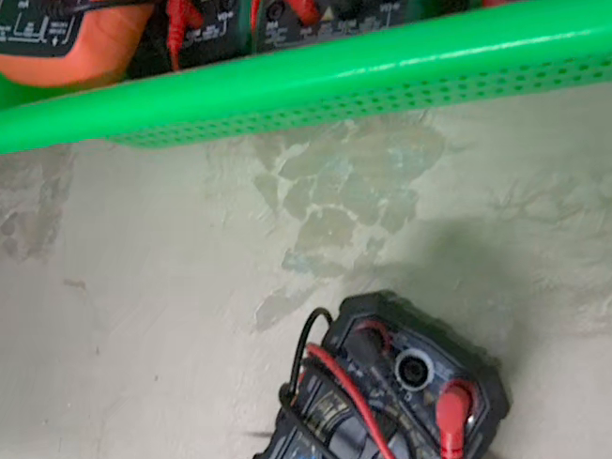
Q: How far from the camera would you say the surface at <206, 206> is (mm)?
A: 334 mm
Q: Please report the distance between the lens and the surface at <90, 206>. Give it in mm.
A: 379 mm
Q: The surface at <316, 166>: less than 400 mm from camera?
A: yes
